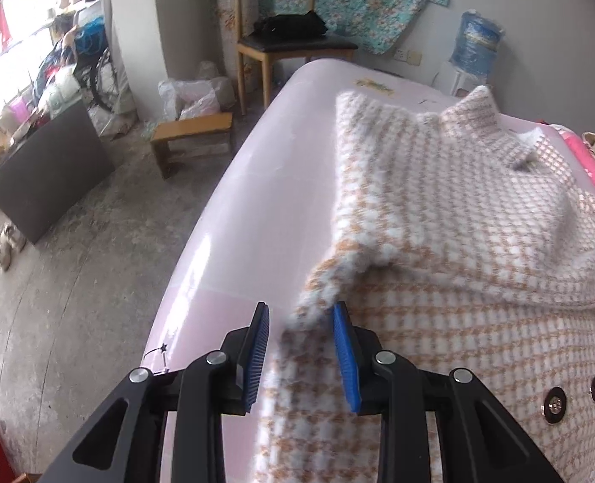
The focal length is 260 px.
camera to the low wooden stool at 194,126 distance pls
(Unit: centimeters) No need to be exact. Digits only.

80

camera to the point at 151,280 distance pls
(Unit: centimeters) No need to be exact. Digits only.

67

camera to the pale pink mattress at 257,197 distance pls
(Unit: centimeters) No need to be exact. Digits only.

19

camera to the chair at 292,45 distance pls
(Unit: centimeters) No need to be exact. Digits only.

74

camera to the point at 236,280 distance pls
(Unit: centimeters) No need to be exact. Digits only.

15

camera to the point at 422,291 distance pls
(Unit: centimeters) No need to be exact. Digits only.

13

